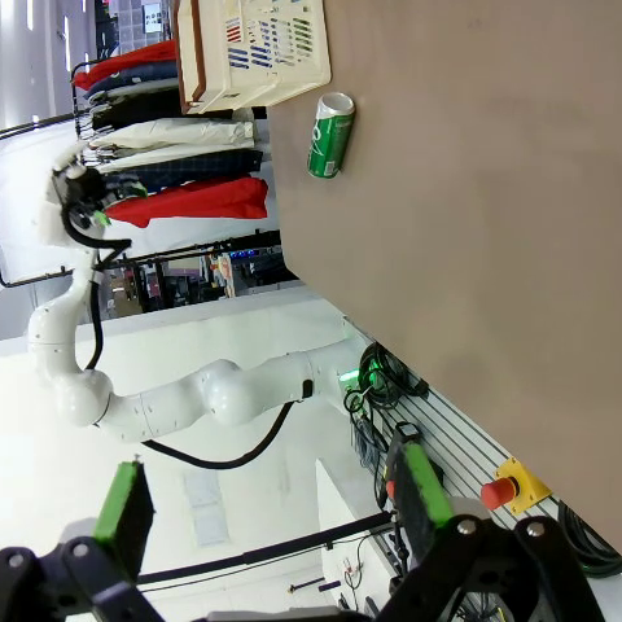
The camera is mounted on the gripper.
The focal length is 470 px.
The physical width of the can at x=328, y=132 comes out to 5.5 cm.
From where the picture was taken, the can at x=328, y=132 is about 62.8 cm away.
